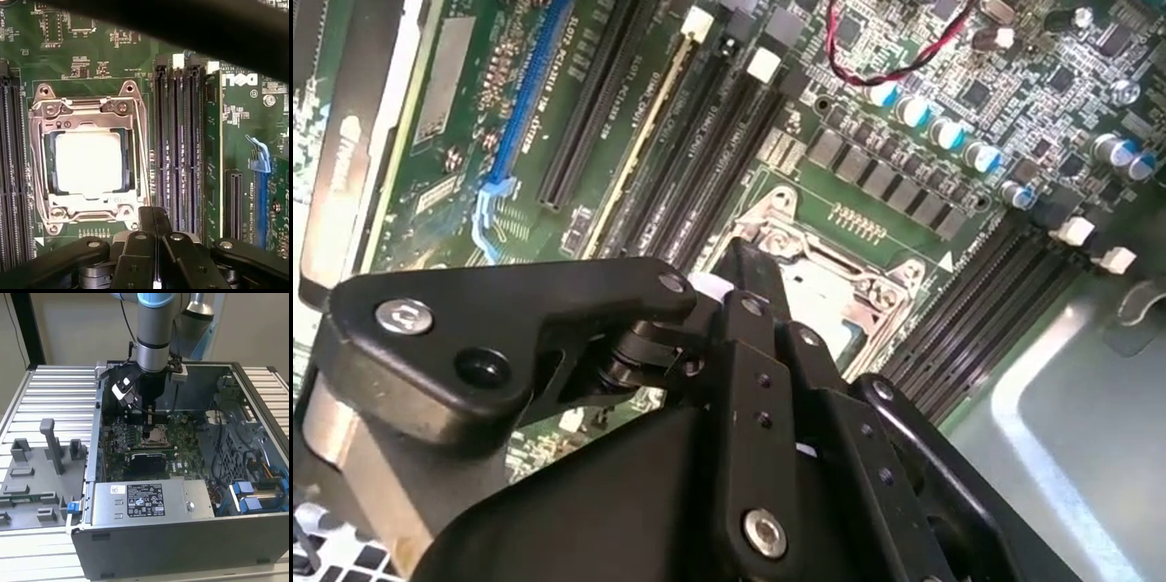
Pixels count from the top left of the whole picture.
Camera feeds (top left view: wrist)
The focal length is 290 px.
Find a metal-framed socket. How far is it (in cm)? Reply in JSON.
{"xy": [45, 169], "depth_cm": 18.8}
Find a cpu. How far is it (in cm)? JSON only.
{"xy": [89, 161], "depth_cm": 18.6}
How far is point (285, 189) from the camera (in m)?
0.165
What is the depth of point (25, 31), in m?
0.184
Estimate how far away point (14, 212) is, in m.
0.195
